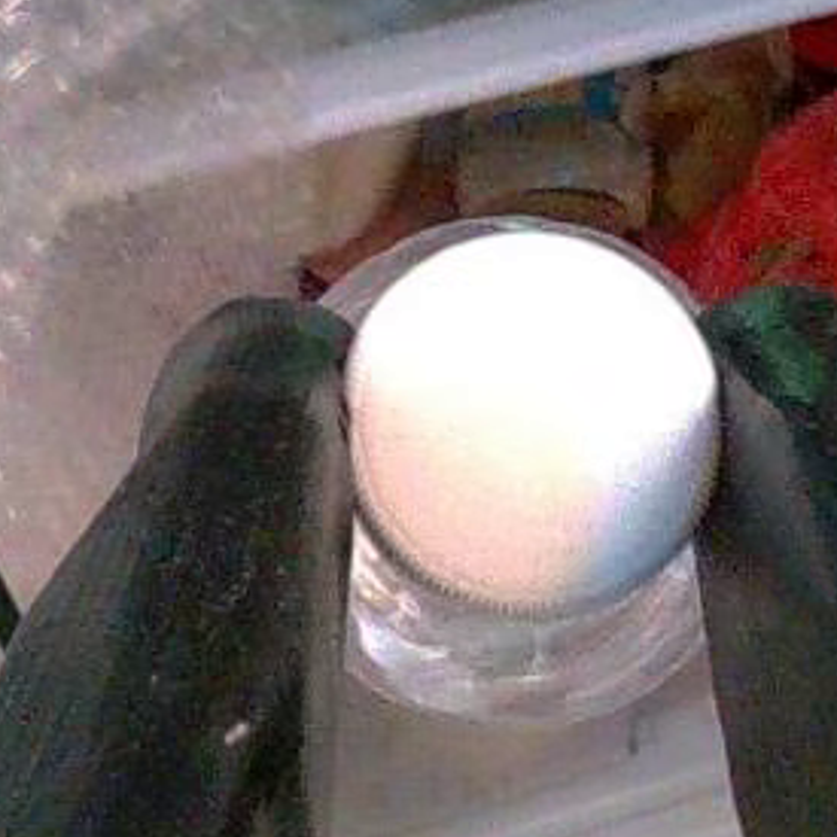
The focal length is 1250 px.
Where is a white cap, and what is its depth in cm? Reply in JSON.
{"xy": [531, 378], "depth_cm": 9.0}
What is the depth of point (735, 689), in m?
0.087
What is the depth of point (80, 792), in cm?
5.7
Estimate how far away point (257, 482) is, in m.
0.075
